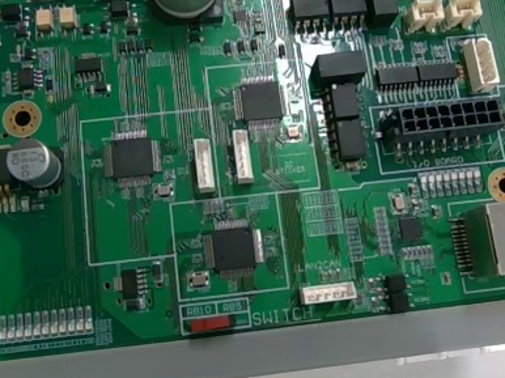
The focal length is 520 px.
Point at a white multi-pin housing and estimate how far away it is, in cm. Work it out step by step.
Position in the image: (482, 66)
Opposite edges: (475, 40), (487, 91)
Size in the image = sqrt((487 - 475)**2 + (91 - 40)**2) = 52 px
True size ~ 1.4 cm
Depth = focal length * true size / size in the image = 520 * 1.4 / 52 = 14.0 cm
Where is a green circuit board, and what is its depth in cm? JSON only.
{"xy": [90, 258], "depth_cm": 12.1}
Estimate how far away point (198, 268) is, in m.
0.122
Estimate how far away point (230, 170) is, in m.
0.126
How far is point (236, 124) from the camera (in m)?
0.127
